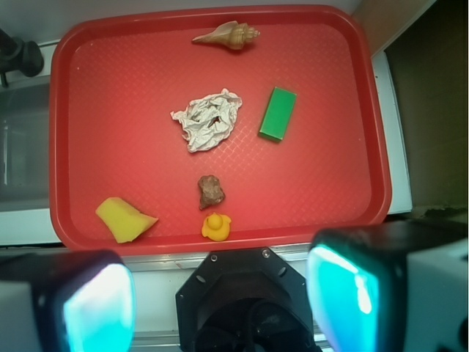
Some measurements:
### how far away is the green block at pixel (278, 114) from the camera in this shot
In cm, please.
32.9 centimeters

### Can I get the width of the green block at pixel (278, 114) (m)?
0.033 meters

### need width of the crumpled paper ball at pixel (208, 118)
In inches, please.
3.5 inches

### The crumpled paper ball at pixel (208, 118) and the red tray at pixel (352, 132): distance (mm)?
204 millimeters

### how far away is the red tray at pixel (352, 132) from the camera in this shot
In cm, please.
33.8 centimeters

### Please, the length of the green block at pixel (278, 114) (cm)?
7.4 centimeters

